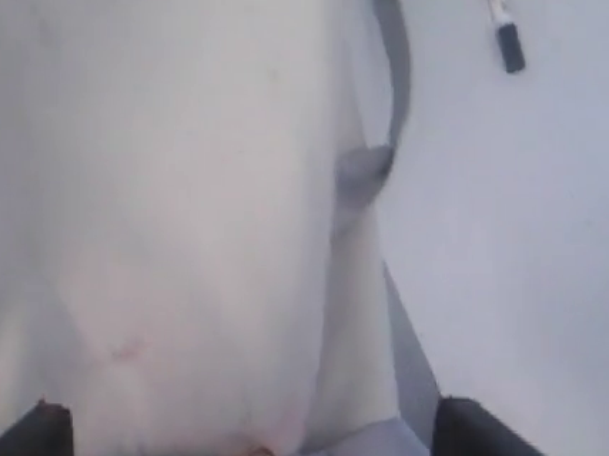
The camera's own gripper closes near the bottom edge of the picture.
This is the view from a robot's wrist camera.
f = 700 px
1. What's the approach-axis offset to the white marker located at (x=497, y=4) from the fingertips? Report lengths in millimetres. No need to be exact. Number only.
405
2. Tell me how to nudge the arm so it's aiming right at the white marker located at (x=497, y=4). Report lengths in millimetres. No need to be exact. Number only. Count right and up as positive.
[170, 64]
